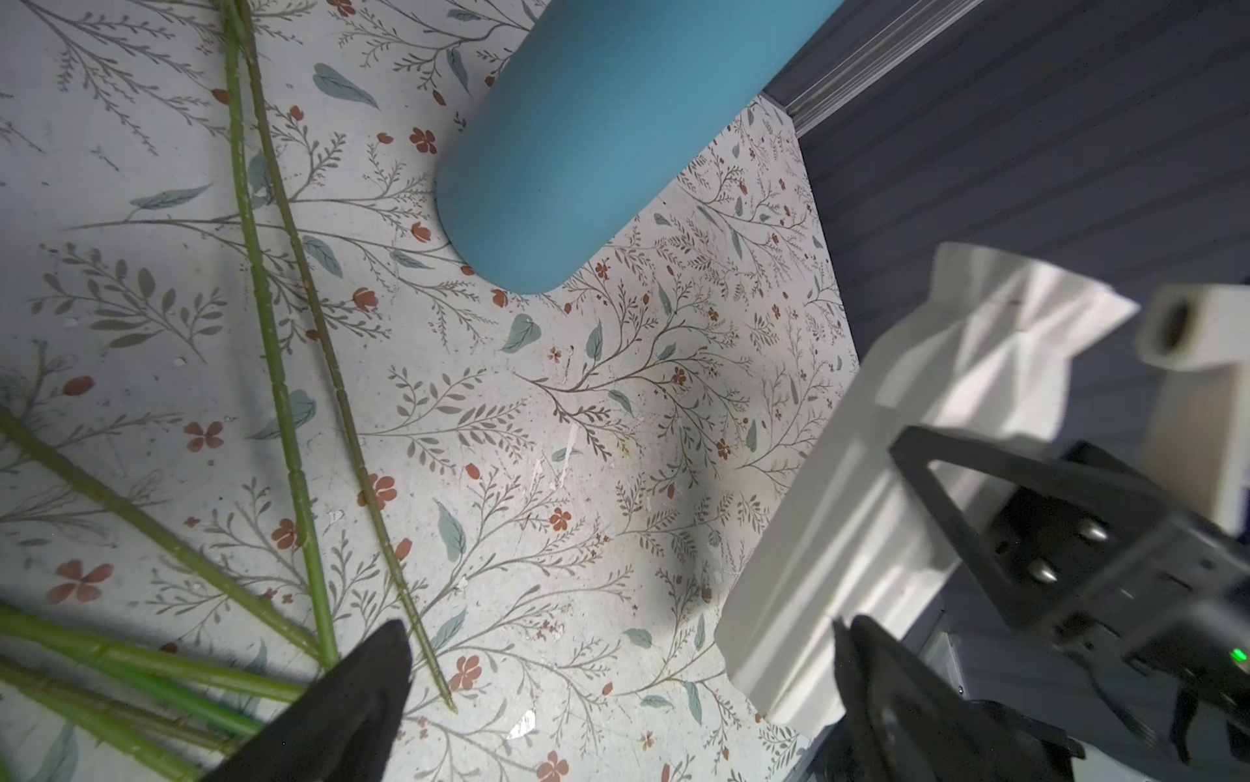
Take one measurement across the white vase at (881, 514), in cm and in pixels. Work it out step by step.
True size ~ 23.2 cm
Edges: (754, 705), (1048, 264)
Size in pixels = sqrt((1048 - 754)**2 + (705 - 264)**2) = 530 px
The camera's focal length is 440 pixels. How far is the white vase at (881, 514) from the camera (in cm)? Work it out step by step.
Distance = focal length * true size / size in pixels = 440 * 23.2 / 530 = 19.3 cm
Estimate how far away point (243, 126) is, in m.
0.211
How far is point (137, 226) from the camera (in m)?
0.180
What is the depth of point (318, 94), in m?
0.238
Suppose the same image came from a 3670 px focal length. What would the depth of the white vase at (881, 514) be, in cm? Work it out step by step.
Distance = focal length * true size / size in pixels = 3670 * 23.2 / 530 = 160.6 cm
